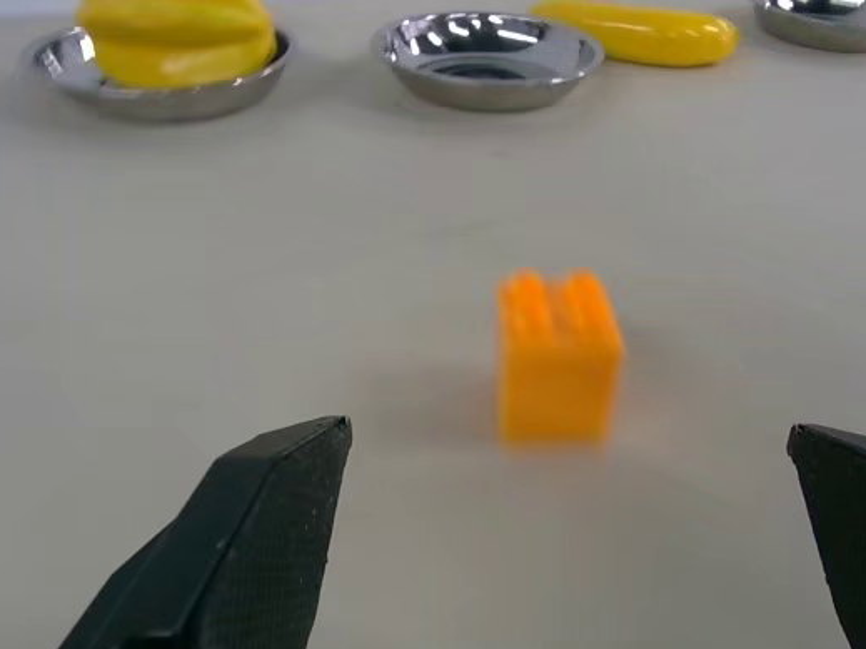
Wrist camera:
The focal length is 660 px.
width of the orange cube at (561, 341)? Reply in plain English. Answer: The breadth of the orange cube at (561, 341) is about 3.3cm.
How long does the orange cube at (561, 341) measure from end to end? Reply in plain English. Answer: The span of the orange cube at (561, 341) along its longest direction is 4.8cm.
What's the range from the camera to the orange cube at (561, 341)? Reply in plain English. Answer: Seen from the camera, the orange cube at (561, 341) lies at a depth of 18.0cm.
